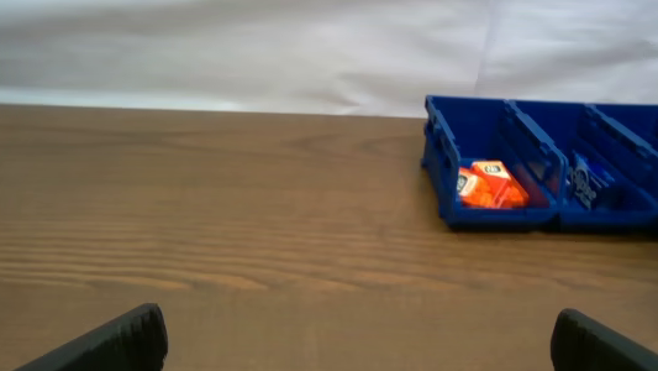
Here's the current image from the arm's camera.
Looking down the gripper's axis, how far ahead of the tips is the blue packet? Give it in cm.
30.0

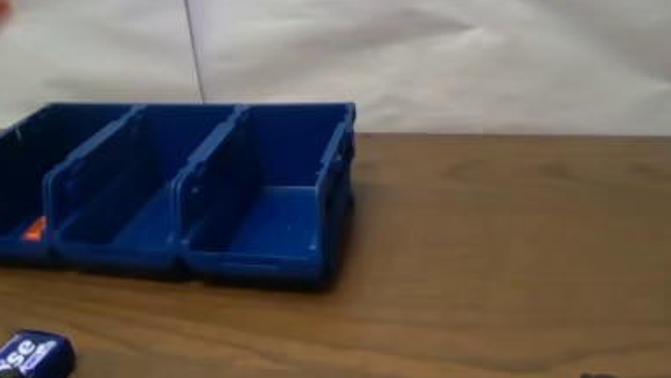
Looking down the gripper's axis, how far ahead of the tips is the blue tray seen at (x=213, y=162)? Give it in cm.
30.0

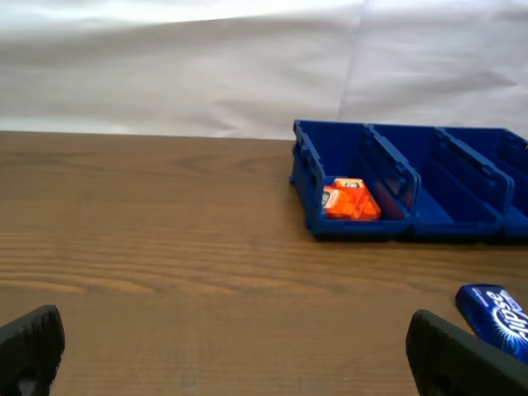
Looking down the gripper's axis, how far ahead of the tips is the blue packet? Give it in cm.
14.0

